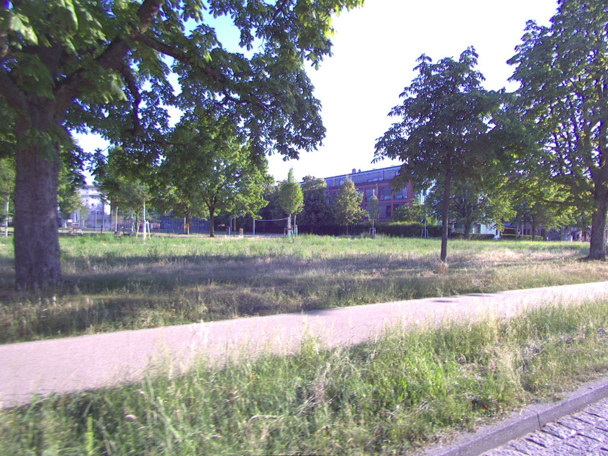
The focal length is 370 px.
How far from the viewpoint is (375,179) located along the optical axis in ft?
239

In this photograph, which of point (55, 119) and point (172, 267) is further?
point (172, 267)

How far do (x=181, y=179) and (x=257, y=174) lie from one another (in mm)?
22397

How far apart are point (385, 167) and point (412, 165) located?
64.3 metres

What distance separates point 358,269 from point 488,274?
3552 millimetres

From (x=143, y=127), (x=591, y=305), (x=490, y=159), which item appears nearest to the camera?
(x=591, y=305)

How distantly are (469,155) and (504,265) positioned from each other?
12.5 ft

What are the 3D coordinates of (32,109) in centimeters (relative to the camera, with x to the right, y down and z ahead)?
(-429, -180, 584)

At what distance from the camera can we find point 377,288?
7435 millimetres

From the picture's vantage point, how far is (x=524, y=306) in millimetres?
5561

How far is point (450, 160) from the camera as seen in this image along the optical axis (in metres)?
11.3

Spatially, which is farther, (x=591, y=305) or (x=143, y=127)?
(x=143, y=127)

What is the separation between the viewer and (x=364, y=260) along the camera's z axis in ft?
42.1

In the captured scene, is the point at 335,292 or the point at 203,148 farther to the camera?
the point at 203,148

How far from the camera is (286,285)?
23.3 ft

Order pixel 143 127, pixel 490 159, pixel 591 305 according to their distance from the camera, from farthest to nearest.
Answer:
1. pixel 490 159
2. pixel 143 127
3. pixel 591 305

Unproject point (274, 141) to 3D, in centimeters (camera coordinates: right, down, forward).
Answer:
(-81, -224, 1009)

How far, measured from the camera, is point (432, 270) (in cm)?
998

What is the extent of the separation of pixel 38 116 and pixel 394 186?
858 cm

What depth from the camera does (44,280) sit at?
19.1 feet

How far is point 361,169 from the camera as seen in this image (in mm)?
77711

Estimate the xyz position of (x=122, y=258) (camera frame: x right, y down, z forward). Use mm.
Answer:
(-5086, 815, 10402)

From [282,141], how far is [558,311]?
594 cm
